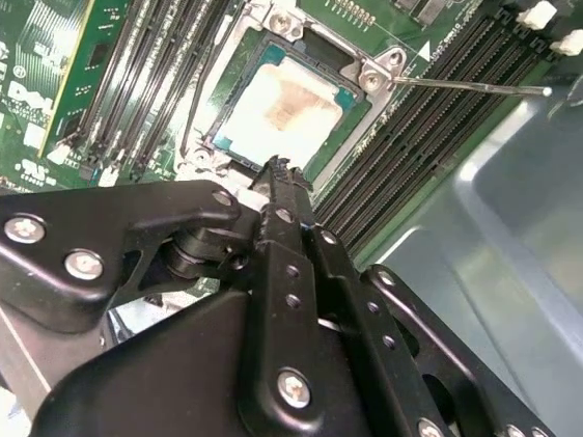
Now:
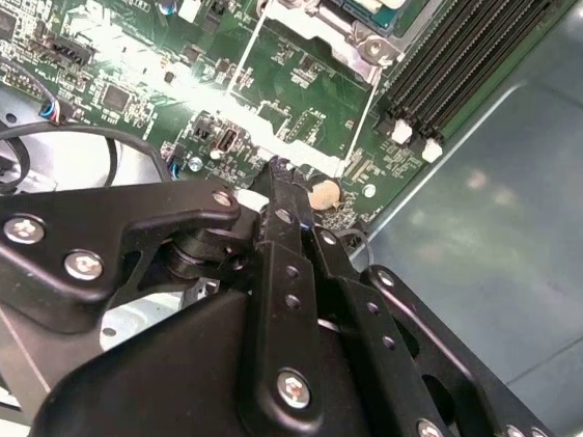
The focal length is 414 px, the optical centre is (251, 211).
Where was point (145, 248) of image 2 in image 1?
on the gripper
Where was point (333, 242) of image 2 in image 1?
on the gripper
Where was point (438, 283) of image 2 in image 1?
hidden
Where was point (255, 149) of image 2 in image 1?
hidden
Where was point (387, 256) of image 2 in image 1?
hidden
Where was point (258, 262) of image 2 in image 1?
on the gripper
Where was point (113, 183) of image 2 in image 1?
hidden
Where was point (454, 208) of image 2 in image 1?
hidden
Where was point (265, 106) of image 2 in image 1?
hidden
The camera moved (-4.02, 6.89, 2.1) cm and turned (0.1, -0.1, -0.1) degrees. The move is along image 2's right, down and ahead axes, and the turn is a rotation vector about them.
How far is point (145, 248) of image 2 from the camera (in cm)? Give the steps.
Match in image 1: it moves with the camera, so can't triangulate
Depth by eye ≈ 9.4 cm
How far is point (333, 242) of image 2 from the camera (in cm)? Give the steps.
Match in image 1: it moves with the camera, so can't triangulate
Depth by eye ≈ 12.8 cm
